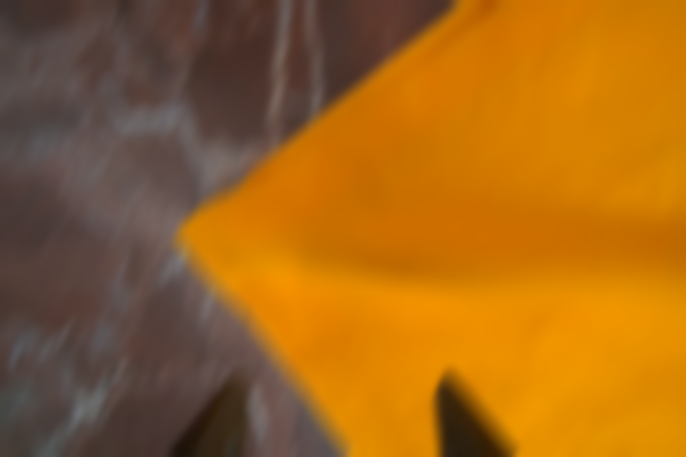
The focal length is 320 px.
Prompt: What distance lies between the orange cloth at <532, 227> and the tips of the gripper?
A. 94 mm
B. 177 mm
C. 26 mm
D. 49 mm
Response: A. 94 mm

